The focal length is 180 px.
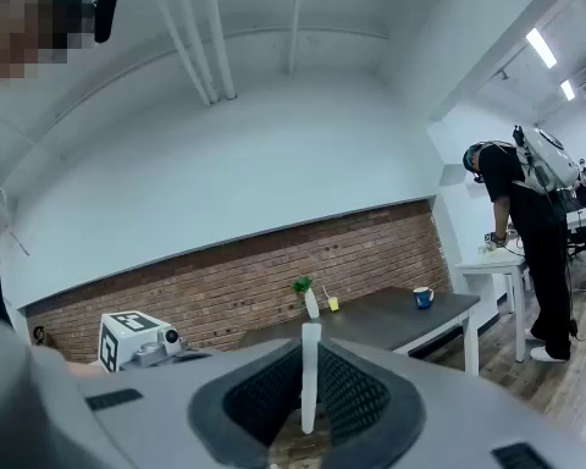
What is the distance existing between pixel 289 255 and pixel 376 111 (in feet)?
5.48

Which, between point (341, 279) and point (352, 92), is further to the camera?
point (352, 92)

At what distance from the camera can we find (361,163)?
4.726ft

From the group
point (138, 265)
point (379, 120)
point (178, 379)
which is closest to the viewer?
point (178, 379)

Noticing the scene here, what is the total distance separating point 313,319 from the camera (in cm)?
114.8

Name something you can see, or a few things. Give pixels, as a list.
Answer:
- white straw [309,378]

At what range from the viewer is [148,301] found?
1.29m

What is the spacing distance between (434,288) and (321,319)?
1158 millimetres

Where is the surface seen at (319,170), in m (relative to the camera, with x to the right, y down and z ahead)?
(0.200, -0.507, 1.406)

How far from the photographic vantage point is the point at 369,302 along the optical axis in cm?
113.8

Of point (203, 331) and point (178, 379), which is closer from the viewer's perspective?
point (178, 379)

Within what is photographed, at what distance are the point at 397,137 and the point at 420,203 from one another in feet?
2.25

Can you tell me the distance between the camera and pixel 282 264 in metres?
1.39

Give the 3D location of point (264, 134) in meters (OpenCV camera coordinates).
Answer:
(-0.249, -0.835, 1.461)

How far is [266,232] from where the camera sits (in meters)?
1.36

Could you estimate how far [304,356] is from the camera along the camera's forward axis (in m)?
0.10

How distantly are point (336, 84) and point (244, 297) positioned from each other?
2237mm

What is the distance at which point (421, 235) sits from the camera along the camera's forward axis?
1.48 metres
